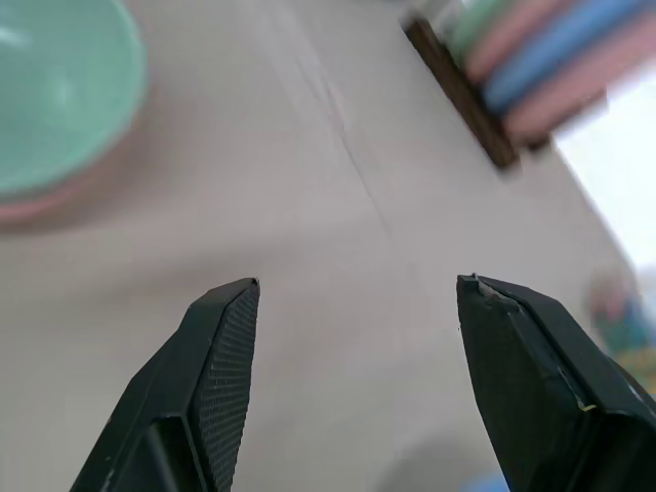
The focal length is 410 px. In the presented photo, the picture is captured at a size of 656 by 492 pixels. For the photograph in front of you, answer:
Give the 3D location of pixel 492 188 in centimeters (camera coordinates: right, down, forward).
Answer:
(19.0, -6.4, 45.0)

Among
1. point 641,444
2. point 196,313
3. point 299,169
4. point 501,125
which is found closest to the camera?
point 641,444

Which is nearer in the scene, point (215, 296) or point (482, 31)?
point (215, 296)

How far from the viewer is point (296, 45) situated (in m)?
0.363

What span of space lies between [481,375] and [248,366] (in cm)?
5.1

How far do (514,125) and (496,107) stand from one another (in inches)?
1.12

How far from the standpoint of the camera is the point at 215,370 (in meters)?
0.068

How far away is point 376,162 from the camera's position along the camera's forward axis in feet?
1.160

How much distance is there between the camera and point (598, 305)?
467 mm

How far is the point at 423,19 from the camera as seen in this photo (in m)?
0.484

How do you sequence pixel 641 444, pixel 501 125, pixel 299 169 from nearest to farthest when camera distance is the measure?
pixel 641 444 → pixel 299 169 → pixel 501 125

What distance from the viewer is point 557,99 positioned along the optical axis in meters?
0.404

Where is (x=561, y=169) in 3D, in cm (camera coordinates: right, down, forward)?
(34.4, -11.0, 57.9)

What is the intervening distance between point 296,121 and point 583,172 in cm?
51.0

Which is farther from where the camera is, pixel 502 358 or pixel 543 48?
pixel 543 48

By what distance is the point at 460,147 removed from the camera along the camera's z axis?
0.450m

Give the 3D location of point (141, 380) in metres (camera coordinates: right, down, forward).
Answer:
(-0.029, 0.022, 0.064)

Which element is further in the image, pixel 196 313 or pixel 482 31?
pixel 482 31

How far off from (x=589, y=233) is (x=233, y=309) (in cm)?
60.2

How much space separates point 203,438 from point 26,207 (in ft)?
0.593

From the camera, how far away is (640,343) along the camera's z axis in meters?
0.428

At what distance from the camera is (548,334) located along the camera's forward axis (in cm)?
6.7

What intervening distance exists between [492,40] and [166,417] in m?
0.455
